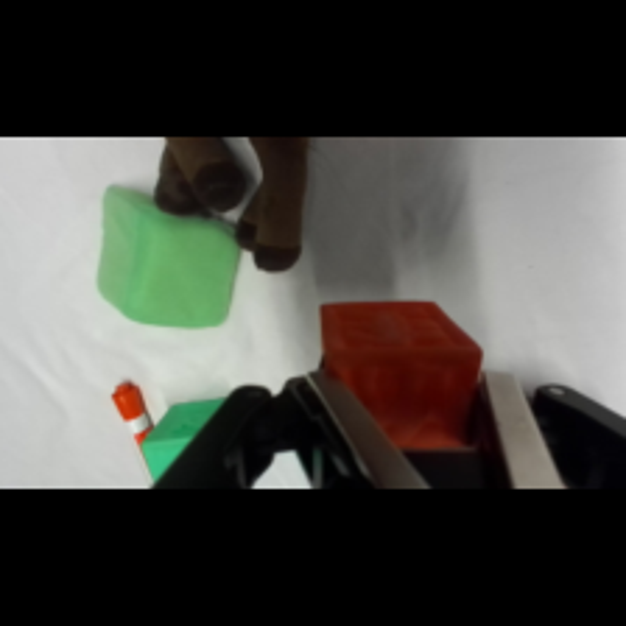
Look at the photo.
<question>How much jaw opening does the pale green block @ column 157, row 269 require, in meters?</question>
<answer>Roughly 0.085 m</answer>
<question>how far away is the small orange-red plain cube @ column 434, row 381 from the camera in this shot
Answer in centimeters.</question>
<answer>Roughly 11.0 cm</answer>
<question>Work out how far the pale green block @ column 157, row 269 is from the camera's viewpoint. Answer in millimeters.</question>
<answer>Roughly 208 mm</answer>
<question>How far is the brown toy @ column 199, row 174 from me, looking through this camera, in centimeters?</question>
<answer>Roughly 17.7 cm</answer>
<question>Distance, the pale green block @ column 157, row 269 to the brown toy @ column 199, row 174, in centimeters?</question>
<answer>Roughly 6.6 cm</answer>
